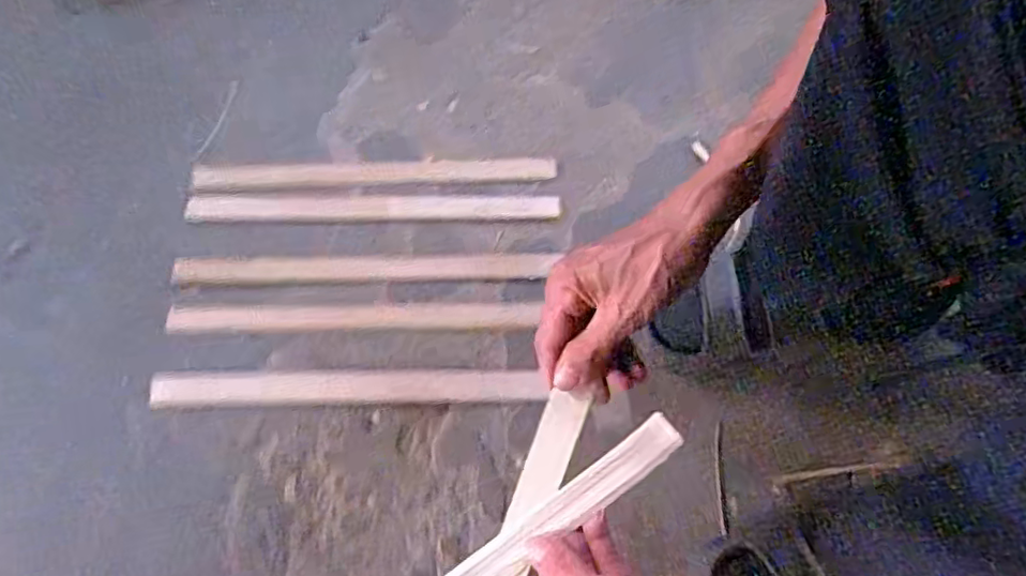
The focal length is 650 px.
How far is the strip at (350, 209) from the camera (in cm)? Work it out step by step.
Edge pixels: (185, 207), (562, 207)
True size ~ 34.5 cm
Size in the image = 562 - 185 = 377 px
Depth = focal length * true size / size in the image = 650 * 34.5 / 377 = 59.5 cm
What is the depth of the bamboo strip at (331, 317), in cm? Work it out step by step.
Edge pixels: (165, 319), (539, 314)
True size ~ 31.6 cm
Size in the image = sqrt((539 - 165)**2 + (319 - 314)**2) = 374 px
Depth = focal length * true size / size in the image = 650 * 31.6 / 374 = 54.9 cm
